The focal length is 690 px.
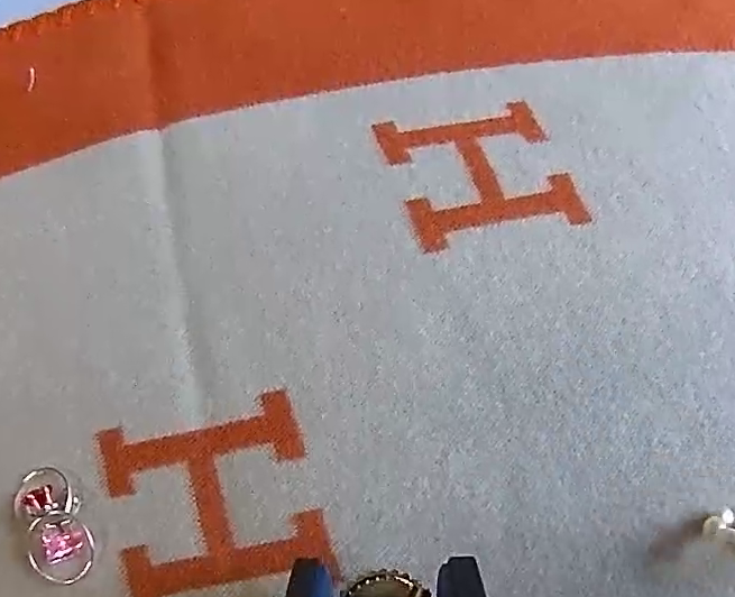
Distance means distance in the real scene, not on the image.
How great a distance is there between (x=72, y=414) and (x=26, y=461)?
1.6 cm

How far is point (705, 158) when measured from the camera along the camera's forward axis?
0.601 ft

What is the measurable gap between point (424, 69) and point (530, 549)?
5.38 inches

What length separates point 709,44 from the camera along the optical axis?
0.208 meters

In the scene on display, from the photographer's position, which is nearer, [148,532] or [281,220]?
[148,532]

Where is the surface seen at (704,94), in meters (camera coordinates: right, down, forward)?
(0.106, -0.068, 0.196)

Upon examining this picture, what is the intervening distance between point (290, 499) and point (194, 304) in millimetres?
53

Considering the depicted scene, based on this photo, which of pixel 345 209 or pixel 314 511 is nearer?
pixel 314 511

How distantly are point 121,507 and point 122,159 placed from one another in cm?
9.7

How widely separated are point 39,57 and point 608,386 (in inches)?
8.01

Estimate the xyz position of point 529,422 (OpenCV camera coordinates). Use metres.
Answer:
(0.036, 0.027, 0.147)

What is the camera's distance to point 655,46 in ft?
0.674

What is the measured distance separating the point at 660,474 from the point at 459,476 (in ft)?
0.152

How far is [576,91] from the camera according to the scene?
19.4 cm

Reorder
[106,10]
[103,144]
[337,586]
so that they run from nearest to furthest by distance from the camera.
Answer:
1. [337,586]
2. [103,144]
3. [106,10]

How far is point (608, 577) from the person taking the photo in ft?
0.429

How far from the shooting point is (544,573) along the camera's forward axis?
5.18 inches

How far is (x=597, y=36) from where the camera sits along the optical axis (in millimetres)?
206

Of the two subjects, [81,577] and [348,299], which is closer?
[81,577]

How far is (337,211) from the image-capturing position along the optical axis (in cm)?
17.3

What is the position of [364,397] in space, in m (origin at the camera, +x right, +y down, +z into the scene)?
(-0.001, 0.022, 0.150)

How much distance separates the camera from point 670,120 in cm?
19.0

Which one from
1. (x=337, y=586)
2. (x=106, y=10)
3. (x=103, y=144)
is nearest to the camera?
(x=337, y=586)
